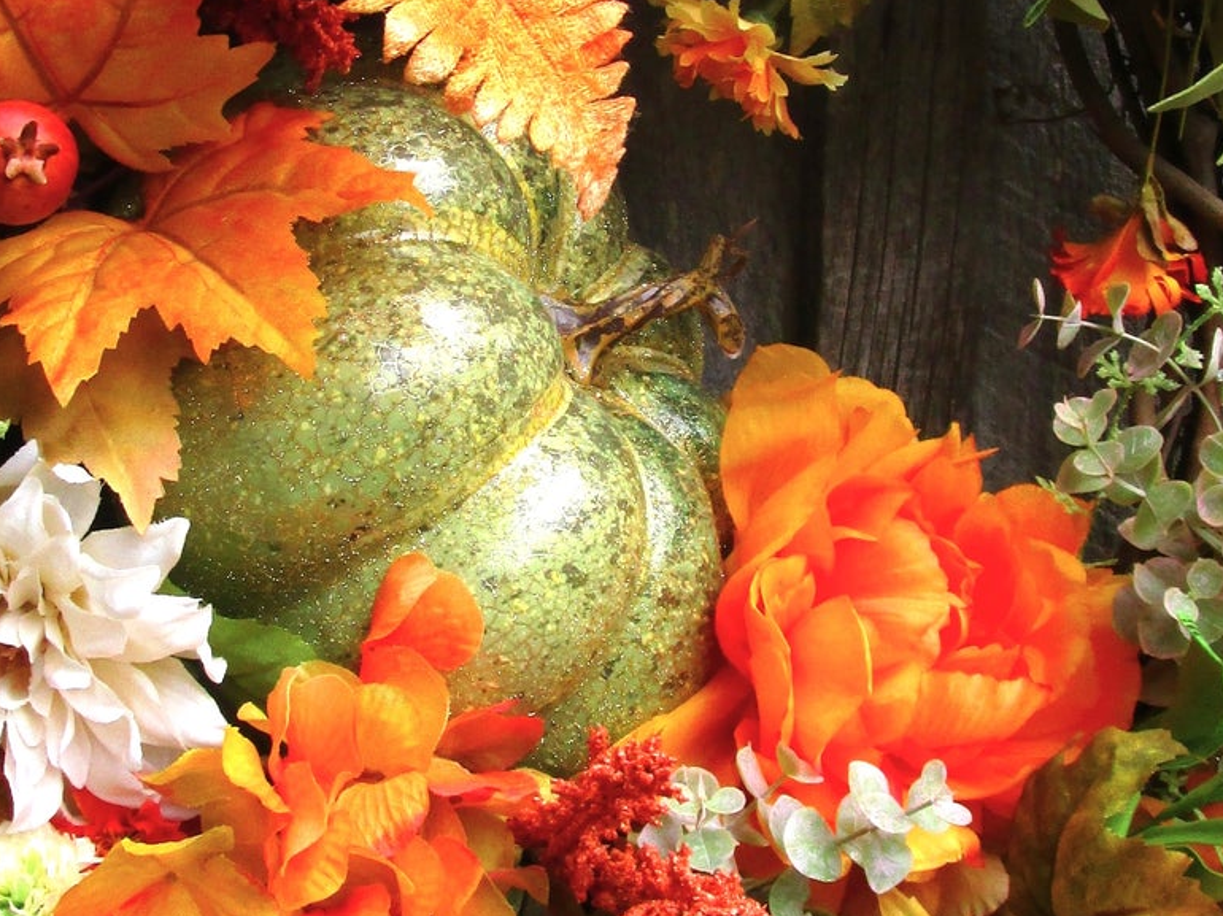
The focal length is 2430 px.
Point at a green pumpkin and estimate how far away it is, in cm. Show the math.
Pixel: (469, 438)
Opposite edges: (326, 92), (623, 729)
Apparent size = √((623 − 326)² + (729 − 92)²) = 703 px
True size ≈ 15.1 cm
Distance = focal length × true size / apparent size = 2430 × 15.1 / 703 = 52.2 cm
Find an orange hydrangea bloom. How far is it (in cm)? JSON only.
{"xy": [302, 880], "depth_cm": 48.2}
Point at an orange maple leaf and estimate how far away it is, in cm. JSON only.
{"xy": [32, 24], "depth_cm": 49.7}
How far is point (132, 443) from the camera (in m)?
0.498
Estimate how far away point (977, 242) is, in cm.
65.6
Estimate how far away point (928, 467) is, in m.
0.562
